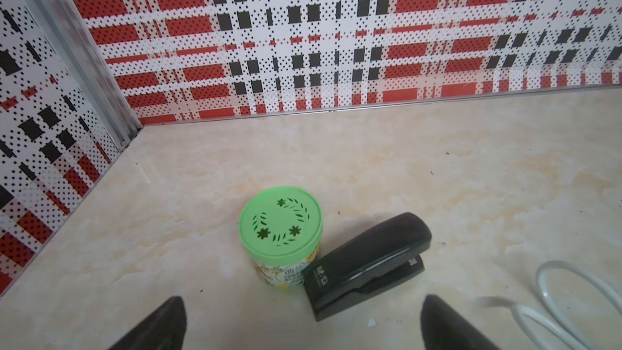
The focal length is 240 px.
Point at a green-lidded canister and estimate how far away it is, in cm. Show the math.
Location: (280, 226)
Edge pixels: (240, 236), (321, 236)
Size in pixels = 321 - 240 = 81 px
True size ~ 6.2 cm
Distance from the camera = focal length * true size / size in pixels = 240 * 6.2 / 81 = 18.4 cm
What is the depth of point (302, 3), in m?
0.373
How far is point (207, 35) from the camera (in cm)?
39.0
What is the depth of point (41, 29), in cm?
32.8
